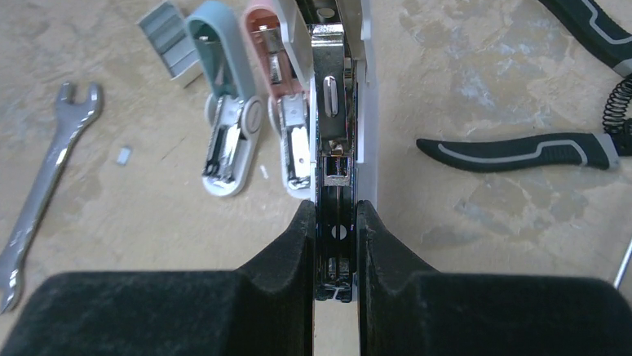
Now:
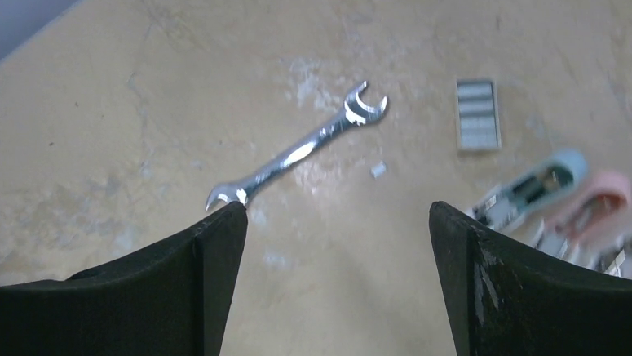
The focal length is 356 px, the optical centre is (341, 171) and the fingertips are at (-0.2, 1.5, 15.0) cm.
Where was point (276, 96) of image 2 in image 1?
out of view
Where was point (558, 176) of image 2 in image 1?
[209, 37]
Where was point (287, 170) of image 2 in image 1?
[41, 216]
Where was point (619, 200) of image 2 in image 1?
[273, 18]
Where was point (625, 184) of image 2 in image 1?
out of view
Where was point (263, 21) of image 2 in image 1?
out of view
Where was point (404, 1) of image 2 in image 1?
out of view
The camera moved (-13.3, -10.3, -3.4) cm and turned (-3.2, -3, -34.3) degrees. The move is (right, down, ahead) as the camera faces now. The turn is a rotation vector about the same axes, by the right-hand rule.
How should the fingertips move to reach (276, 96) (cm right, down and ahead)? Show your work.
In image 1: out of view, so can't triangulate
Depth ≈ 30.6 cm
Right of the camera = (x - centre x) · depth / focal length = (276 - 341) · 30.6 / 356 = -5.6 cm
Down from the camera = (y - centre y) · depth / focal length = (96 - 171) · 30.6 / 356 = -6.4 cm
Offset = (right, down, depth) - fingertips = (-5.6, -6.4, 30.6) - (-0.2, 1.5, 15.0) = (-5.4, -7.9, 15.6) cm
Between the fingers? no
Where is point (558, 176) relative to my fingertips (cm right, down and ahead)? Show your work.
In image 1: (209, 37)
Lens distortion: small
Without the rotation = (209, 37) rotated by (3.2, 3, 34.3) degrees = (330, -31)
Parallax in x = 330 - 558 = -228 px
Pixels from centre = 330 - 341 = -11 px
Depth = (focal length · move right - pixels from centre · move ahead) / parallax = (356 · (-13.3) - (-11) · (-3.4)) / (-228) = (-4734.8 - 37.4) / (-228) = -4772.2 / (-228) = 20.9 cm
Right of the camera ≈ 12.9 cm
Down from the camera ≈ 0.3 cm
Offset = (right, down, depth) - fingertips = (12.9, 0.3, 20.9) - (-0.2, 1.5, 15.0) = (13.1, -1.2, 5.9) cm
Between the fingers? no
